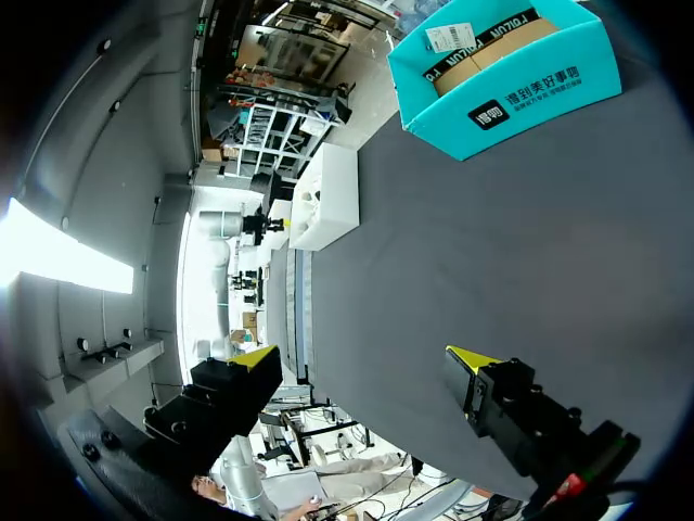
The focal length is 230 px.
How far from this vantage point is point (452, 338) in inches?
15.77

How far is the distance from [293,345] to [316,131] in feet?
10.643

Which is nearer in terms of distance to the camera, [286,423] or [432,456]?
[432,456]

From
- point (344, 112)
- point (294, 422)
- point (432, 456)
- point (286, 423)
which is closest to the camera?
point (432, 456)

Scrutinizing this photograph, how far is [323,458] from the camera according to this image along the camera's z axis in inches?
76.75

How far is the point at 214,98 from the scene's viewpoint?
2.205 metres

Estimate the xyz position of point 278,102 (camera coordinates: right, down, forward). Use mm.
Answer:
(-1251, -2413, 2529)

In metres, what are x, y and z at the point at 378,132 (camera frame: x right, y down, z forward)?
(0.052, -0.449, 0.668)

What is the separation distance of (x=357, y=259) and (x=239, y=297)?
13.755 feet

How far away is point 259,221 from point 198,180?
16.052 feet

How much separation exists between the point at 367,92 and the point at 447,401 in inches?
130.85

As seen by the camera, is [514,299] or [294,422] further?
[294,422]

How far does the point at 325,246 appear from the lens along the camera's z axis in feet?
3.194

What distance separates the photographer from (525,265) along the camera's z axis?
11.35 inches

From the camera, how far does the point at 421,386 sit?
0.452 meters

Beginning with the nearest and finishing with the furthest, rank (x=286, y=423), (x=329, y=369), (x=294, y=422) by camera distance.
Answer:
(x=329, y=369) → (x=286, y=423) → (x=294, y=422)

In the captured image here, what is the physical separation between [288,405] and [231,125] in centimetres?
391.8

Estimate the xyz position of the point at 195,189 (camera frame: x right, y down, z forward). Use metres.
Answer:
(-3.831, -1.774, 3.946)

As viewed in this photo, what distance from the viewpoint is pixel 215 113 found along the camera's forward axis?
2.269m

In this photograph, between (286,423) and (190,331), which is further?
(190,331)

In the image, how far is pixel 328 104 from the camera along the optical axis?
8.923ft

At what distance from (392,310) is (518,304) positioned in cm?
32.5

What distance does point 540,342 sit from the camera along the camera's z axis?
0.251 metres
